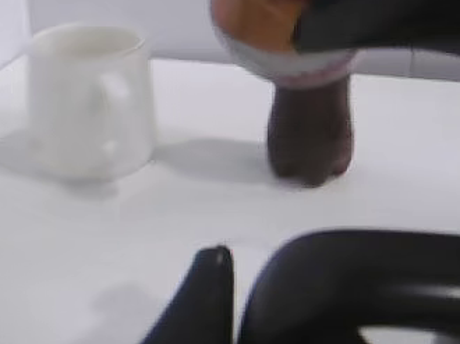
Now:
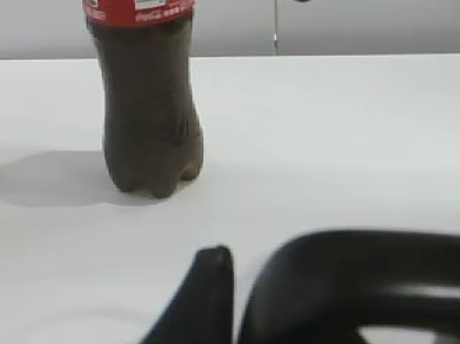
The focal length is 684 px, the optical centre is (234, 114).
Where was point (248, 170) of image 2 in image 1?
[390, 174]
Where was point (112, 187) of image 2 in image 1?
[269, 172]
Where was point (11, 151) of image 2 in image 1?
[179, 134]
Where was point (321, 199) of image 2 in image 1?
[459, 206]
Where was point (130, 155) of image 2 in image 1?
[290, 144]
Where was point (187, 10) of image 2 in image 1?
hidden
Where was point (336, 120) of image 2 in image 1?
out of view
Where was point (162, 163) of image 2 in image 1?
[317, 155]
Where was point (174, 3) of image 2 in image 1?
hidden
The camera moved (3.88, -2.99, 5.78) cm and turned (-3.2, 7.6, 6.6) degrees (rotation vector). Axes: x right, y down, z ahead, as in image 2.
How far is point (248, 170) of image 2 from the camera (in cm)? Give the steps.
Same point in image 1: (390, 174)
Lens distortion: small
Without the rotation = (390, 174) rotated by (3.2, -7.6, -6.6) degrees = (300, 122)
Disparity in x = 300 - 248 = 52 px
Pixels from centre = 300 - 234 = 66 px
Depth = (focal length * move right - pixels from centre * move ahead) / disparity = (684 * 3.88 - 66 * 5.78) / 52 = (2653.92 - 381.48) / 52 = 2272.44 / 52 = 43.7 cm
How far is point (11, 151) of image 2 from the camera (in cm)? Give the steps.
Same point in image 1: (179, 134)
Lens distortion: small
Without the rotation = (179, 134) rotated by (3.2, -7.6, -6.6) degrees = (87, 107)
Disparity in x = 87 - 11 = 76 px
Pixels from centre = 87 - 234 = -147 px
Depth = (focal length * move right - pixels from centre * move ahead) / disparity = (684 * 3.88 - (-147) * 5.78) / 76 = (2653.92 - (-849.66)) / 76 = 3503.58 / 76 = 46.1 cm
